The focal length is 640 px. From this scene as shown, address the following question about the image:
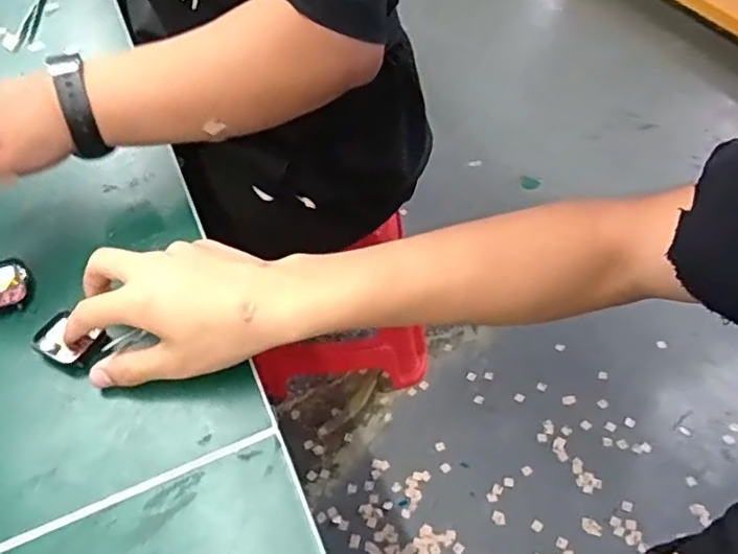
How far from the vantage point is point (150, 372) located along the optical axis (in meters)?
0.406

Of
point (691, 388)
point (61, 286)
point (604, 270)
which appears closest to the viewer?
point (604, 270)

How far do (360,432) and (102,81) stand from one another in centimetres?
85.8

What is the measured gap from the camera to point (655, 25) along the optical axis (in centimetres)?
210.7

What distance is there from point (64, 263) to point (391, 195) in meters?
0.426

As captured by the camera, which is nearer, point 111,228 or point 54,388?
point 54,388

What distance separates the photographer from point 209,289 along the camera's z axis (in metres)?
0.401

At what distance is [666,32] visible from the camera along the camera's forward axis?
207.6cm

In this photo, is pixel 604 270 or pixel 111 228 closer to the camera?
pixel 604 270

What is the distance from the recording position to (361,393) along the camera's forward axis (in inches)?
48.61

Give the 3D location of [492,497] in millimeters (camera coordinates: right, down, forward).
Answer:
(210, 372, 1078)

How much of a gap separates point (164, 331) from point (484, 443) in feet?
2.850

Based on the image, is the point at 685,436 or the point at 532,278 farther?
the point at 685,436

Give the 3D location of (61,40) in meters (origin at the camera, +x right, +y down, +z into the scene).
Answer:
(-0.354, -0.272, 0.732)

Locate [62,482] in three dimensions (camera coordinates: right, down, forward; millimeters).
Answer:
(-184, 123, 382)

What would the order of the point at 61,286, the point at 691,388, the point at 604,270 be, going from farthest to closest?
the point at 691,388
the point at 61,286
the point at 604,270

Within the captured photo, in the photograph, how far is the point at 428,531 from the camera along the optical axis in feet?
3.432

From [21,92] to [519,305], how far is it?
381 mm

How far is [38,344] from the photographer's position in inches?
17.25

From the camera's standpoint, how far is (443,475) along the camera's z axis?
1.113 m

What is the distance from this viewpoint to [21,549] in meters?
0.358

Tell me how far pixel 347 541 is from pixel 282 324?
760mm

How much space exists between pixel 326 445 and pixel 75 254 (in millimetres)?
756
